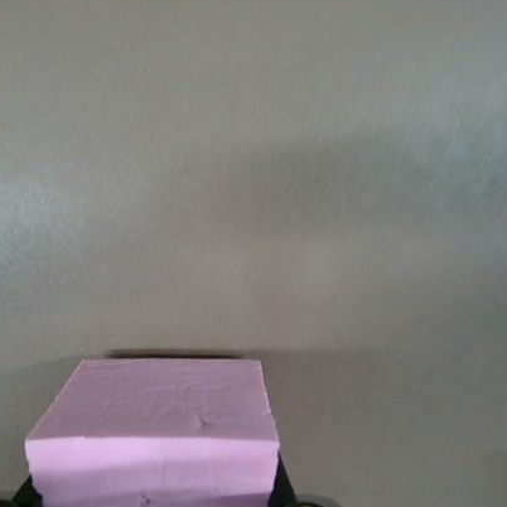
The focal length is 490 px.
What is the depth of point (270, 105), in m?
0.167
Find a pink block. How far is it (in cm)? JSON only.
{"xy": [153, 452], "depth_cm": 12.0}
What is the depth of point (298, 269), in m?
0.177
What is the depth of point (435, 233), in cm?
17.2
